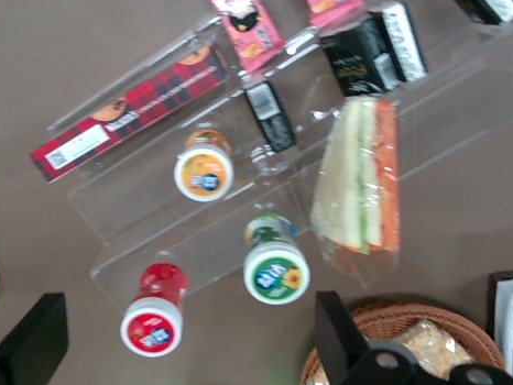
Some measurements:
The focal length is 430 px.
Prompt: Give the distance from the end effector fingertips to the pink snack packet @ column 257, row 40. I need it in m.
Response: 0.368

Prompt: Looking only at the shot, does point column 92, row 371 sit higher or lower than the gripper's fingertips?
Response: lower

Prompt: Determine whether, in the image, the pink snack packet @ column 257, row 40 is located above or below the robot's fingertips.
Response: above

